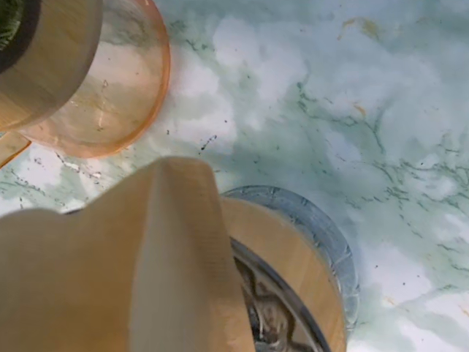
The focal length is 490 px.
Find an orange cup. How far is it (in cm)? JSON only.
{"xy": [113, 80], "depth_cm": 29.1}
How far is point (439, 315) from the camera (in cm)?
27.6
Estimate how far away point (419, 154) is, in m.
0.271
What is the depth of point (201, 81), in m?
0.289
